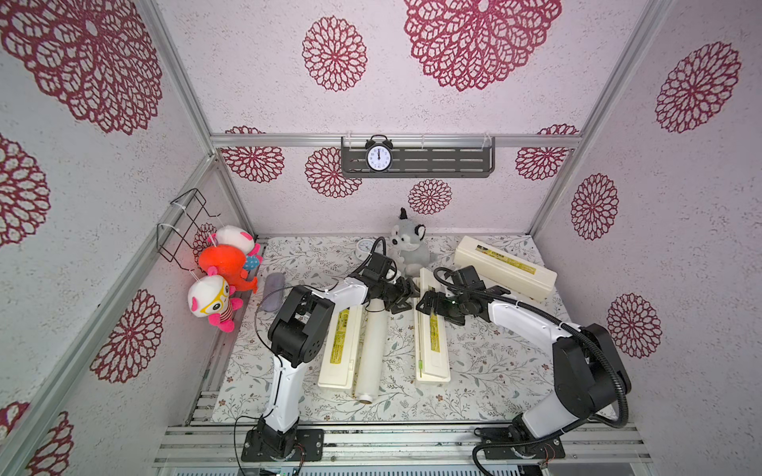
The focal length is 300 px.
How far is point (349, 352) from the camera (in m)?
0.833
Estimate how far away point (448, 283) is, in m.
0.730
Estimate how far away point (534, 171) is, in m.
1.068
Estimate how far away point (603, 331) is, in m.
0.479
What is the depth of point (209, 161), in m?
0.938
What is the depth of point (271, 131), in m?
0.942
